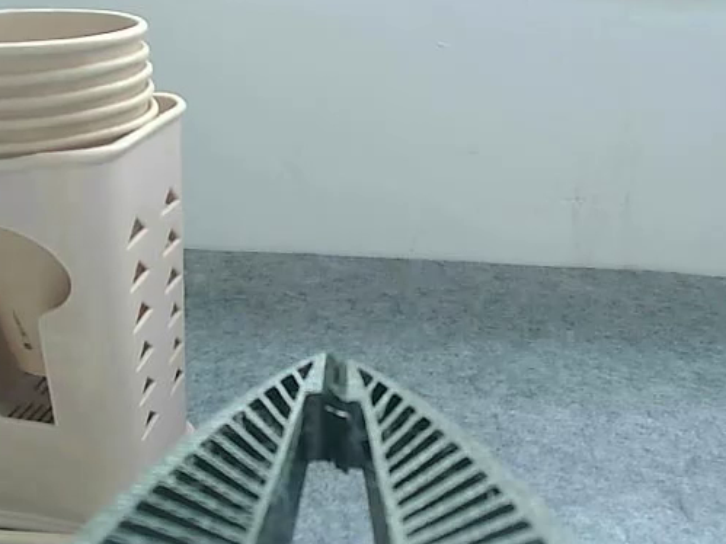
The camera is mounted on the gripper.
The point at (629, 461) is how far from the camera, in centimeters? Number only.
32.2
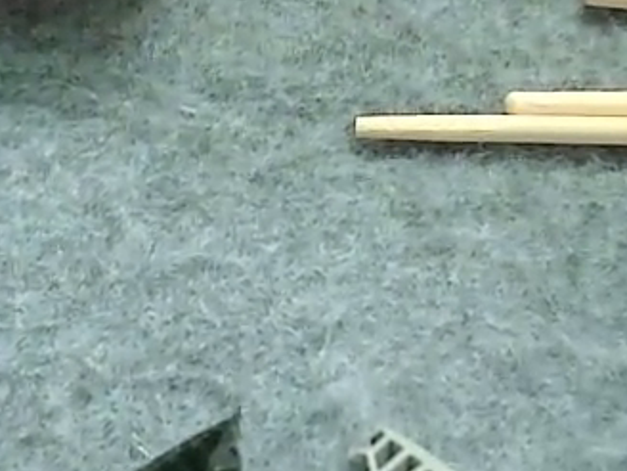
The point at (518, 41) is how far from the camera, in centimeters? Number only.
19.1
